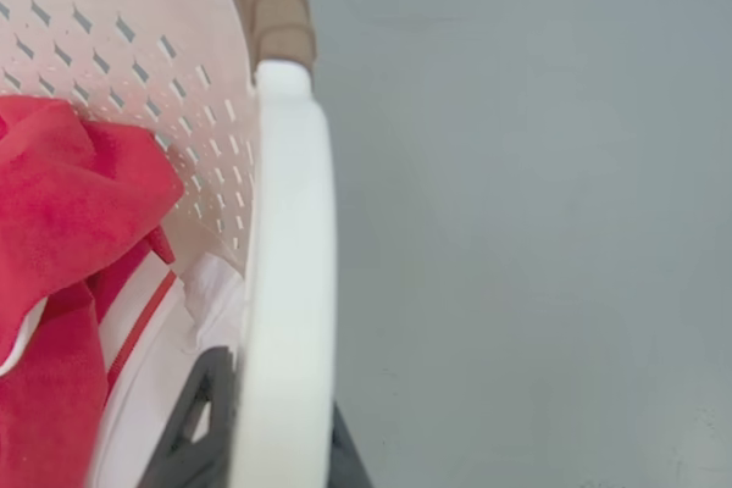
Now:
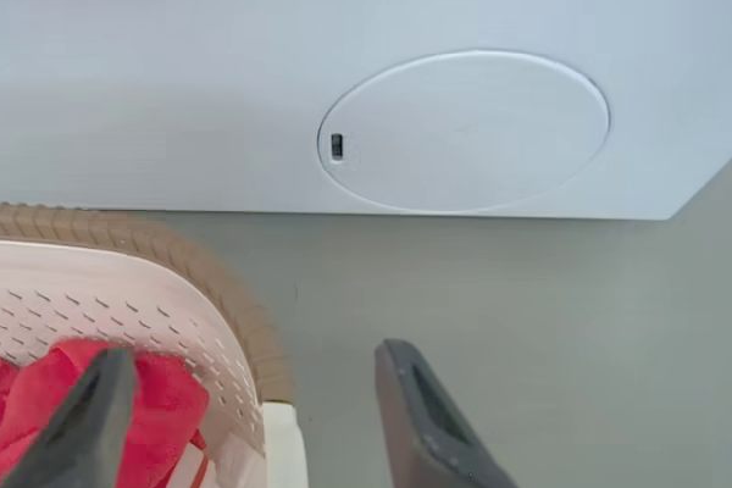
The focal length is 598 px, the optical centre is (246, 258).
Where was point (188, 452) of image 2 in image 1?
[149, 257]
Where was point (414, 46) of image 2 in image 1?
out of view
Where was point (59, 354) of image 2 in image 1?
out of view
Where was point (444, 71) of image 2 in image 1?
out of view
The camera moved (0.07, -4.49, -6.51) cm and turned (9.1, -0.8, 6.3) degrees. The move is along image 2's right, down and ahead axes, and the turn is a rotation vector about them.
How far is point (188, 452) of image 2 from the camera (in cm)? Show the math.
In image 1: (149, 257)
Lens distortion: small
Corrected for the turn = (149, 257) rotated by (-9.1, 0.8, -6.3) degrees = (162, 363)
Disparity in y = 363 − 452 = -89 px
Pixels from centre = 363 − 258 = 105 px
Depth = (focal length × move down − pixels from centre × move ahead) / disparity = (598 × (-4.49) − 105 × (-6.51)) / (-89) = (-2685.02 − (-683.55)) / (-89) = -2001.47 / (-89) = 22.5 cm
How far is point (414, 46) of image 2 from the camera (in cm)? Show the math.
In image 1: out of view, so can't triangulate
Depth ≈ 17.7 cm
